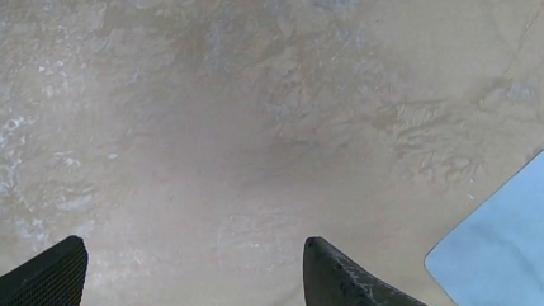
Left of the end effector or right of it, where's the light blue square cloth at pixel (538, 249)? Right, judging by the image.
